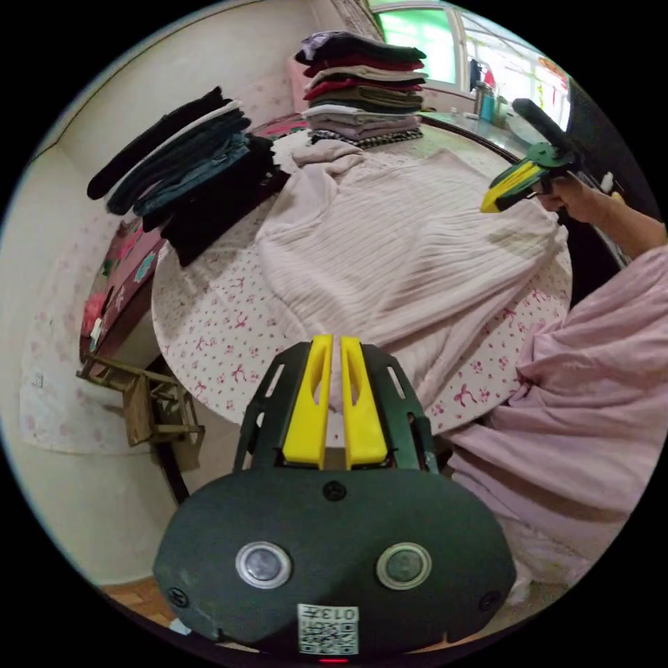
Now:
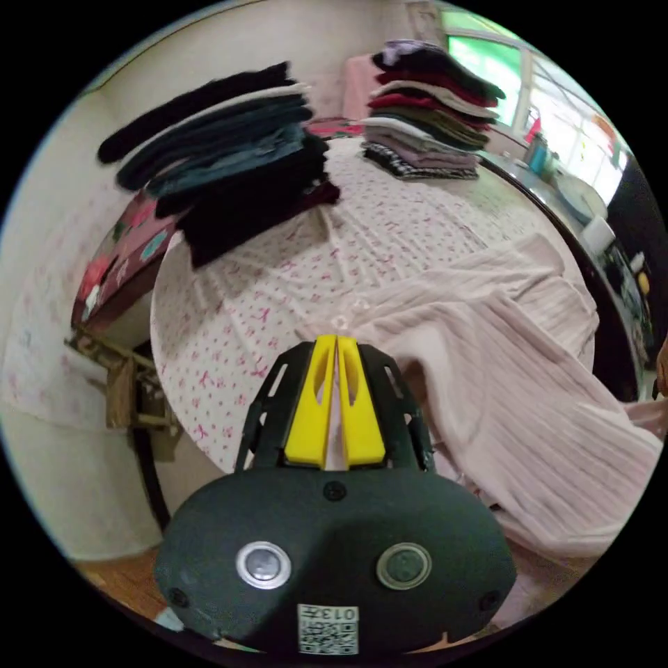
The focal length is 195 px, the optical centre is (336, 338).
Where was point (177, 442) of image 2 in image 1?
[199, 448]
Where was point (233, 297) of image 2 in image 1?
[216, 277]
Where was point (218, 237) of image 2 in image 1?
[197, 236]
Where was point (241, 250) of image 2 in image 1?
[218, 243]
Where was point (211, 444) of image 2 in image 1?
[209, 396]
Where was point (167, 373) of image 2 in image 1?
[170, 351]
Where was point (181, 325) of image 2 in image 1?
[178, 312]
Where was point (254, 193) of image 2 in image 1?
[219, 195]
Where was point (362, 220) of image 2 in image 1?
[312, 194]
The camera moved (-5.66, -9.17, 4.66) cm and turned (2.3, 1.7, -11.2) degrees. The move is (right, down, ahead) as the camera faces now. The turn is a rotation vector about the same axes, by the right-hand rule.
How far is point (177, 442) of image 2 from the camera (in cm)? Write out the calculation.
In image 1: (199, 448)
Lens distortion: too large to triangulate
Estimated depth ≈ 93.4 cm
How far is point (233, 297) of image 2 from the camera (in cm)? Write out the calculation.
In image 1: (216, 277)
Lens distortion: too large to triangulate
Estimated depth ≈ 31.9 cm
